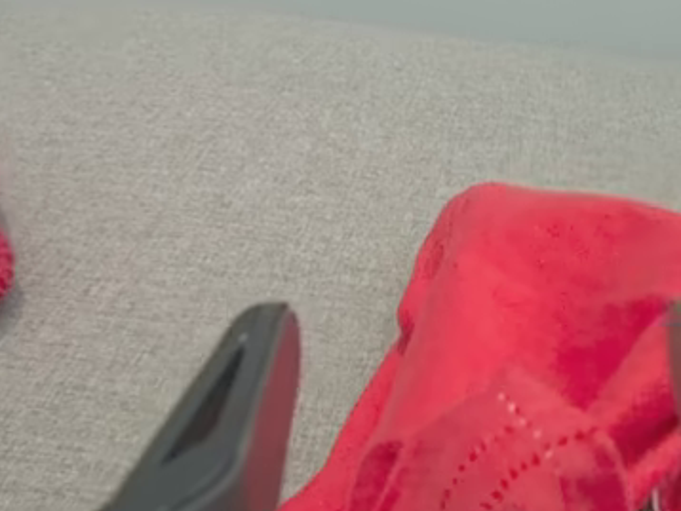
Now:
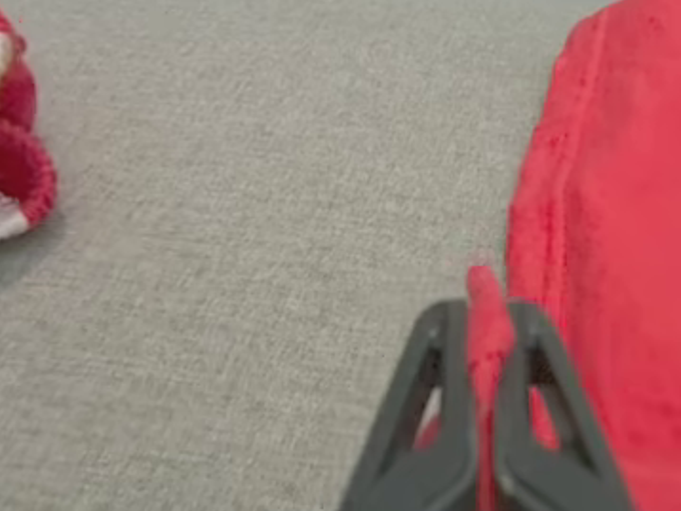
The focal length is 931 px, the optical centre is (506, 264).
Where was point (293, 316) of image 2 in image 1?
hidden
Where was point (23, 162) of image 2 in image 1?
out of view
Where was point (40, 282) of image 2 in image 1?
out of view
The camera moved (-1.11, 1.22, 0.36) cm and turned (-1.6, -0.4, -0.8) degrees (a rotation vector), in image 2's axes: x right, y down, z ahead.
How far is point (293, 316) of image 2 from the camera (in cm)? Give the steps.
In image 1: hidden, so can't triangulate
Depth by eye: about 22.0 cm
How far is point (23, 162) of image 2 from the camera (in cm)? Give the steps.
In image 1: out of view, so can't triangulate
Depth by eye: about 22.9 cm
